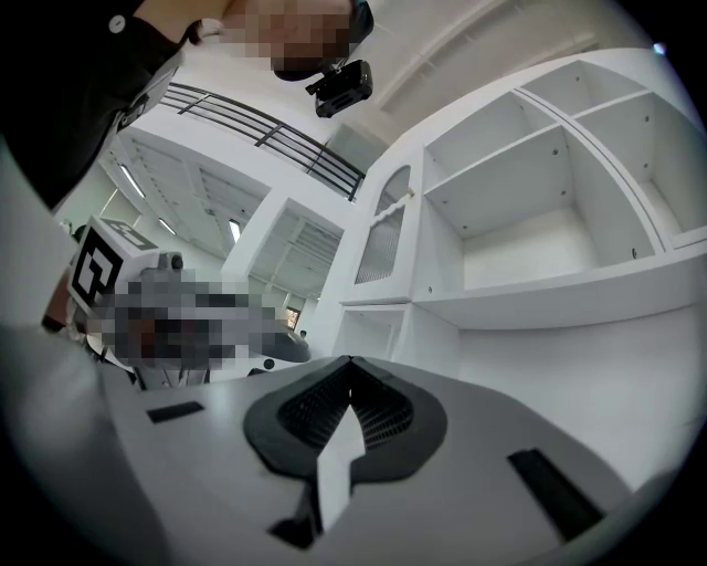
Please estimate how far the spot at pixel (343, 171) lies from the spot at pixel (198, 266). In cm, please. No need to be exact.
Best guess: 568 centimeters.
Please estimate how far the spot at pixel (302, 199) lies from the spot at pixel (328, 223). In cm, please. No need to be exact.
Best guess: 43 centimeters.
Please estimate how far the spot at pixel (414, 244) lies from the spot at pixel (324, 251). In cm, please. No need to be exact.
Best guess: 268 centimeters.
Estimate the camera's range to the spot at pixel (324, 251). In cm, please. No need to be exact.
About 293 centimeters from the camera.
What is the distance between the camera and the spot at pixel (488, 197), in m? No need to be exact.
About 0.35 meters from the camera.
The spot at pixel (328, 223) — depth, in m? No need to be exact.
The camera is 1.98 meters from the spot at pixel (328, 223).
